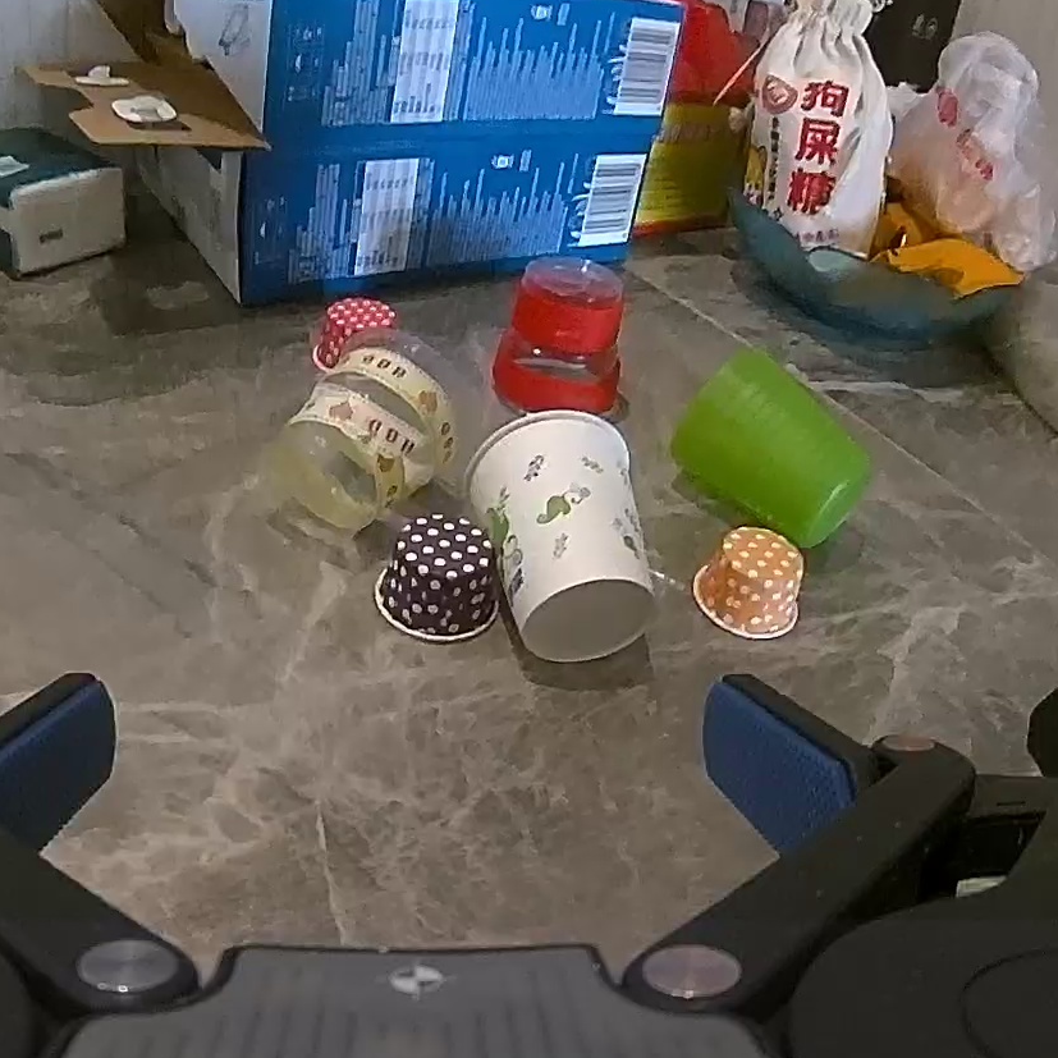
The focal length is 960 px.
By true physical size, the smaller of the green plastic cup at <759, 439> and the dark dotted small cup at <439, 584> is the dark dotted small cup.
Left/right direction to push the white patterned paper cup at <552, 479> to the green plastic cup at <759, 439>: right.
The side of the image the green plastic cup at <759, 439> must move toward to reach the dark dotted small cup at <439, 584> is the left.
